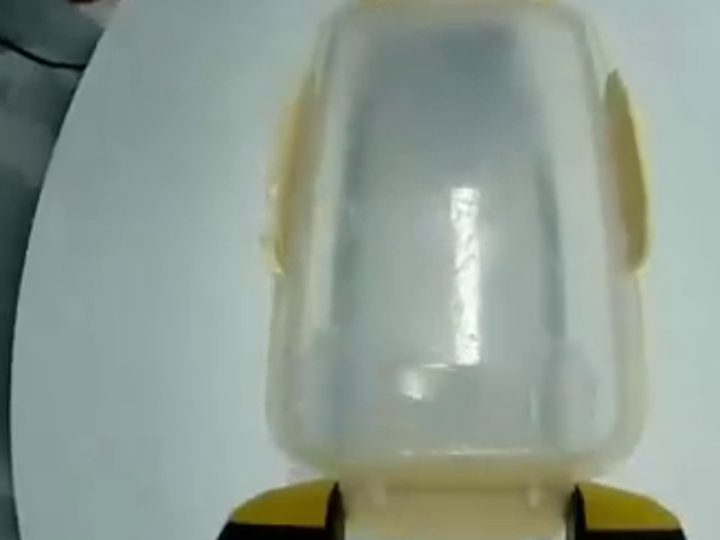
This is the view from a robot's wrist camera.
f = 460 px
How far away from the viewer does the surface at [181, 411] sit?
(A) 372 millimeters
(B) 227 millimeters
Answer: B
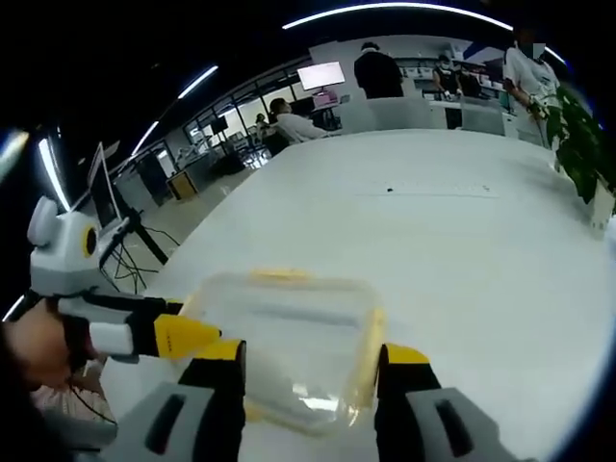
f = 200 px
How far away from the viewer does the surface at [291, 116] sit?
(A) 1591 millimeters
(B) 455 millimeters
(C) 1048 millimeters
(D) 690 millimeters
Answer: A
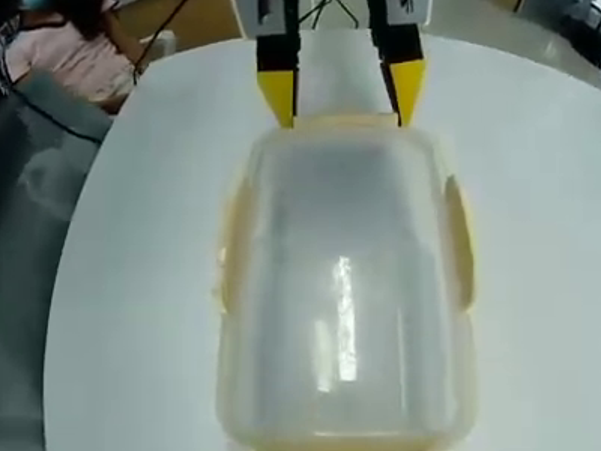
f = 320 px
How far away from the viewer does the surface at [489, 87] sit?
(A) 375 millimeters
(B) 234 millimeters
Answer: A
